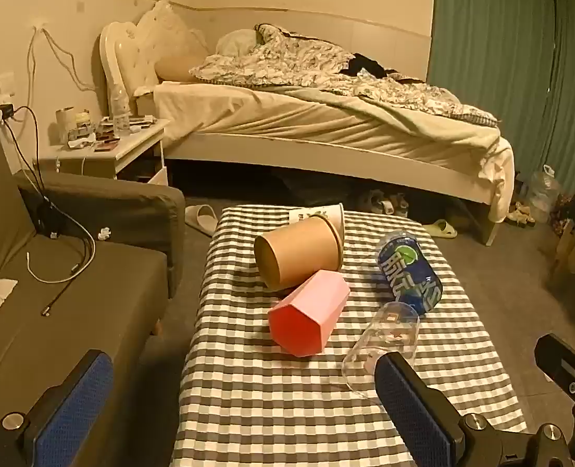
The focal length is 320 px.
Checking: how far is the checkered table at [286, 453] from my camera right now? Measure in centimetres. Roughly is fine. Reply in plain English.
The estimated depth of the checkered table at [286, 453] from the camera is 23 cm.
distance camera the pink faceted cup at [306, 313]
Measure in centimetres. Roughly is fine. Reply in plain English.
The camera sees the pink faceted cup at [306, 313] at a depth of 30 cm.
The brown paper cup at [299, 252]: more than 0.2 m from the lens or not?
Yes.
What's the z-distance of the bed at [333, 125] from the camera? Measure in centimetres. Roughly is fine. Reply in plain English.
From the lens, the bed at [333, 125] is about 137 cm away.
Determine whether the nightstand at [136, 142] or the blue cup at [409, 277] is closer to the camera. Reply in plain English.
In the depth comparison of the nightstand at [136, 142] and the blue cup at [409, 277], the closer one is the blue cup.
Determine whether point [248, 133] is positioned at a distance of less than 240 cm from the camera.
Yes.
